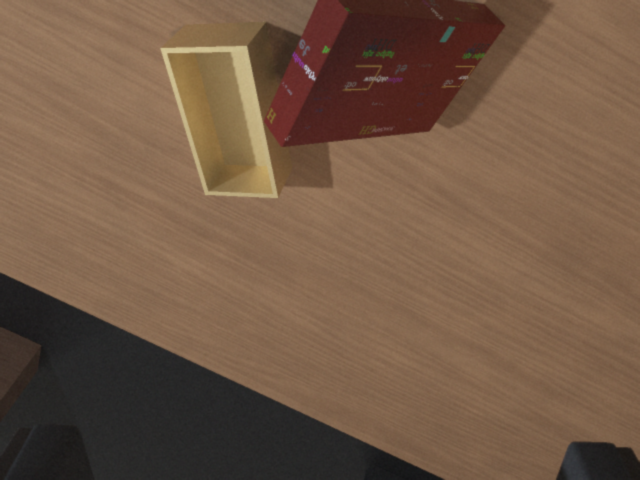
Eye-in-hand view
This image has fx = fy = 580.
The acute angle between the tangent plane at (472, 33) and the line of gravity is 42 degrees.
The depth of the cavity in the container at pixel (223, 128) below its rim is 0.044m.
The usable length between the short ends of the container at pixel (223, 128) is 0.131m.
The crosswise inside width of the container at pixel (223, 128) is 0.063m.
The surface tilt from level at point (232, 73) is 0 degrees.
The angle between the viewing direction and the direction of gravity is 44 degrees.
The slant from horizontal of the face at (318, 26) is 42 degrees.
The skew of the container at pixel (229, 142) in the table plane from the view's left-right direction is 83 degrees.
